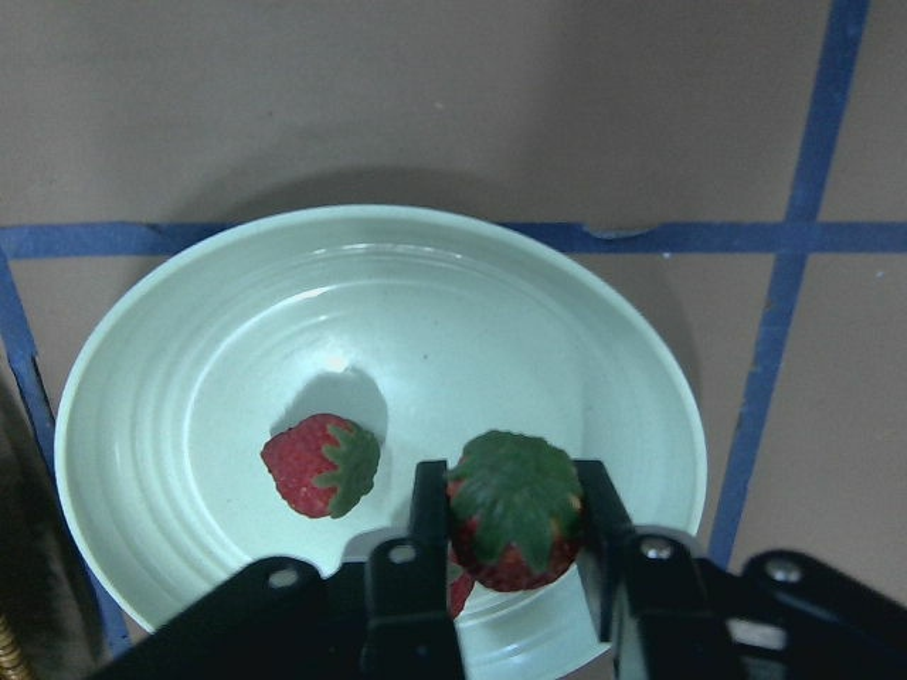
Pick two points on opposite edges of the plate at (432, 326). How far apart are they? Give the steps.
True size: about 17.2 cm
Edge pixels: (57, 450), (661, 341)
Apparent size = sqrt((661 - 57)^2 + (450 - 341)^2) = 614 px
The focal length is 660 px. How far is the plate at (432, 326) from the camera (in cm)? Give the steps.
Distance = focal length * true size / apparent size = 660 * 17.2 / 614 = 18.5 cm
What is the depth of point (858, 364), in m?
0.216
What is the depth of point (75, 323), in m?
0.200
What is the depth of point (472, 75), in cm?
17.2
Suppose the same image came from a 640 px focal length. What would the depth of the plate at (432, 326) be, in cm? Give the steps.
Distance = focal length * true size / apparent size = 640 * 17.2 / 614 = 17.9 cm
